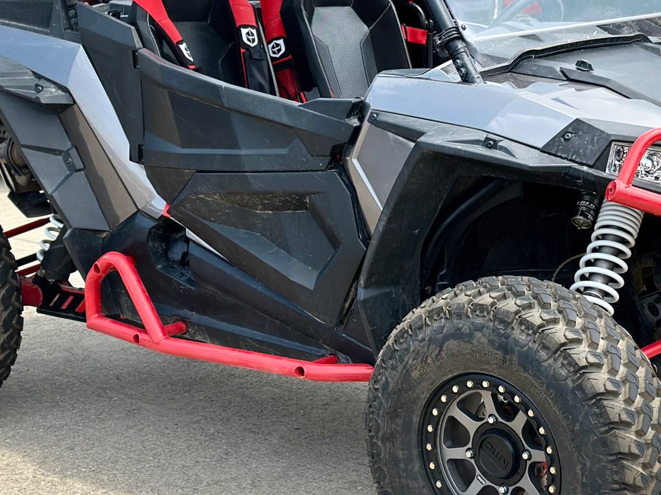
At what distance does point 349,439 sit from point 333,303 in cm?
81

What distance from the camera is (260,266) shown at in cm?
425

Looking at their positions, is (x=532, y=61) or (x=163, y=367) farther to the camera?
(x=163, y=367)

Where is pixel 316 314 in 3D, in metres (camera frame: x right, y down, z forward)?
(-0.04, 0.19, 4.15)

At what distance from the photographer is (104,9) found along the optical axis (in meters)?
4.77

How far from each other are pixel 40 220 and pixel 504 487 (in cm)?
259

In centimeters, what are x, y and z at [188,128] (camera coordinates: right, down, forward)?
(-43, -36, 436)

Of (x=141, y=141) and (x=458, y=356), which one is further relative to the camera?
(x=141, y=141)

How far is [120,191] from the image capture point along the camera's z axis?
464cm

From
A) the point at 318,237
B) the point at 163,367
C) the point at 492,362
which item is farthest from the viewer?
the point at 163,367

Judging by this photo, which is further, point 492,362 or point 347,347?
point 347,347

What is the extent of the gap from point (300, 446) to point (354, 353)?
67 centimetres

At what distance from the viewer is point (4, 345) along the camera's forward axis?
4819 millimetres

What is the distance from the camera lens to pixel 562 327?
3.37 meters

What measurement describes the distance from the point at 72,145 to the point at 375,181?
4.34 ft

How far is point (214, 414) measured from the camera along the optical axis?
197 inches

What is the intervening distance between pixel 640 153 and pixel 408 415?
89 cm

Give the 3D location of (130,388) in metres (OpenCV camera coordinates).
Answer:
(-0.74, 0.52, 5.31)

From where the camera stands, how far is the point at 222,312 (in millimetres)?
4468

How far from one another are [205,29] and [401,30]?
677 mm

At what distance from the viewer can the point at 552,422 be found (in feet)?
11.0

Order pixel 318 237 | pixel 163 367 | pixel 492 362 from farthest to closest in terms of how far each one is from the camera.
pixel 163 367 → pixel 318 237 → pixel 492 362

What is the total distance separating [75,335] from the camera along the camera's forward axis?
5985 mm
